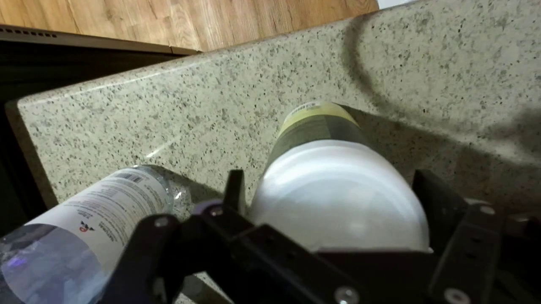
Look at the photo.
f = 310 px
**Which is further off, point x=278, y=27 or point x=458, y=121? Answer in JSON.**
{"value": "point x=278, y=27"}

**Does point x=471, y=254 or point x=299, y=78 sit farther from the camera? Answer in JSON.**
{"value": "point x=299, y=78"}

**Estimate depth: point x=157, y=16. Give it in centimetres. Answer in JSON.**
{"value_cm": 113.7}

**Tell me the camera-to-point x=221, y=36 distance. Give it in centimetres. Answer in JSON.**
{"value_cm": 113.8}

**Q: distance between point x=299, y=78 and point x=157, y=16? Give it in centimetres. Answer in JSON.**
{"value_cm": 101.5}

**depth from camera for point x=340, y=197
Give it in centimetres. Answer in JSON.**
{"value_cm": 13.1}

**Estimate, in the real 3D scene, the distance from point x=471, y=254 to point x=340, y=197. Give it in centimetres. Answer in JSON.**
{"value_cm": 5.3}

